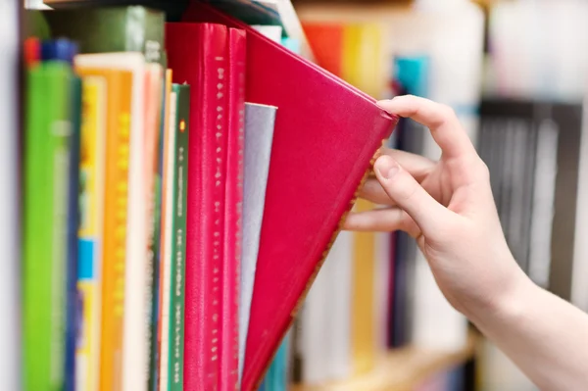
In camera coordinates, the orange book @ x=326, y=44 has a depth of 72.6 cm.
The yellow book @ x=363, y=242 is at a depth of 78.1 cm.
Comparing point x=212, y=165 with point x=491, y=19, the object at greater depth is point x=491, y=19.
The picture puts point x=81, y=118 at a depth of 50.0 cm.
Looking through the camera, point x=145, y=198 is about 53.1 cm away.
